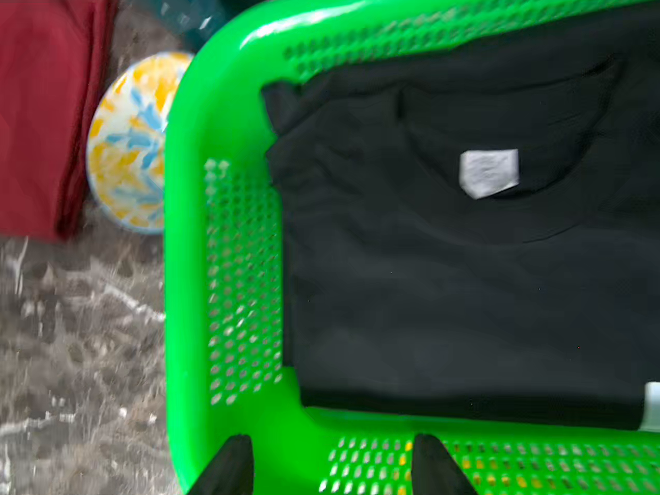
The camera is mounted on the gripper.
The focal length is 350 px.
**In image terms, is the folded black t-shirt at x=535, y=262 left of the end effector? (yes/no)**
no

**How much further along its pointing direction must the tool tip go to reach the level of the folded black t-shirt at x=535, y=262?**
About 4.7 inches, forward only.

